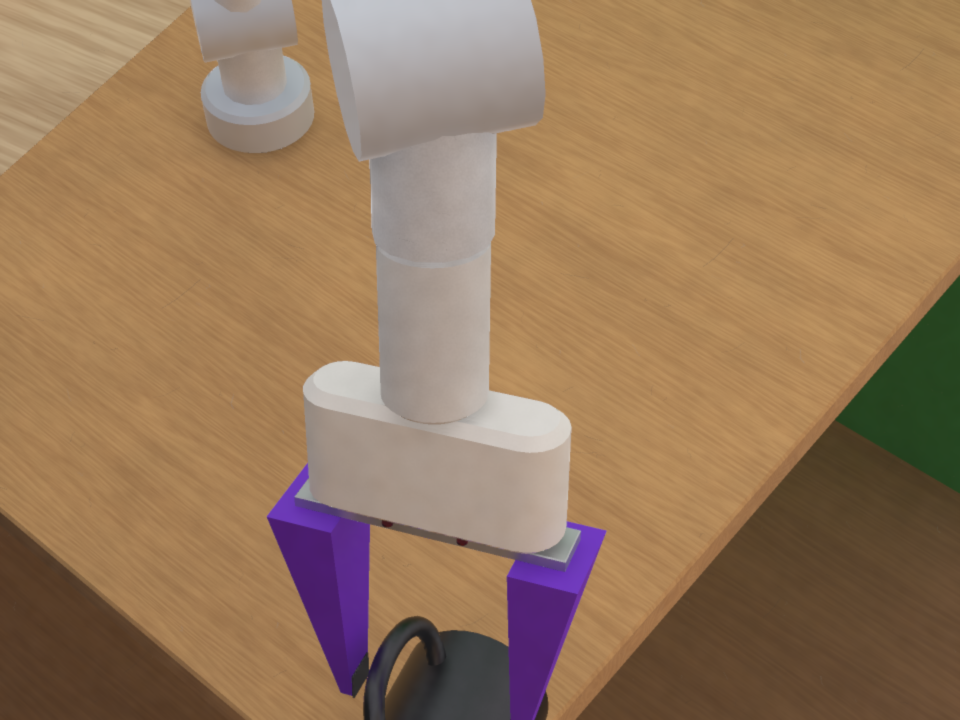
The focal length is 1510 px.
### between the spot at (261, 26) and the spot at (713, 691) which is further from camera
the spot at (713, 691)

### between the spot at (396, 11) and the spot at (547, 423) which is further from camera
the spot at (547, 423)

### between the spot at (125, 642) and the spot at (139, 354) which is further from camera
the spot at (125, 642)

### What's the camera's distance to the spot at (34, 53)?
about 46.3 in

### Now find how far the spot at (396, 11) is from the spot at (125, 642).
about 57.0 in

